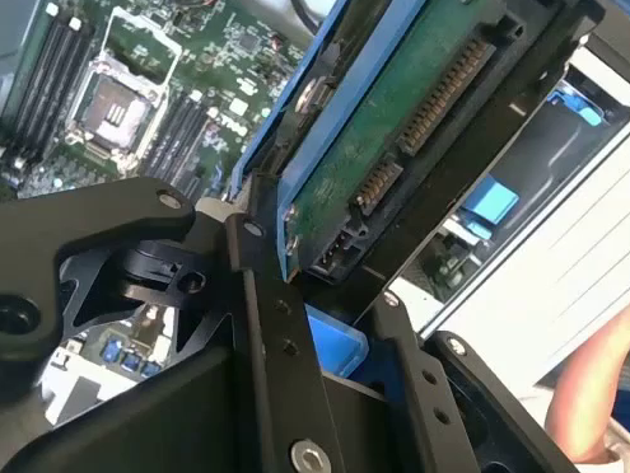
**Question:** Which is the more faraway one, point (45, 450) or point (583, 328)?
Options: point (583, 328) | point (45, 450)
**Answer:** point (583, 328)

**Question:** In this image, is point (219, 290) over 0.05 m away from the camera?
Options: Yes | No
**Answer:** Yes

**Question:** Is point (597, 109) nearer the camera than point (93, 459) is?
Options: Yes | No
**Answer:** No

**Question:** Please estimate how far point (597, 109) lies from point (93, 459).
Options: 0.203 m | 0.376 m
**Answer:** 0.376 m

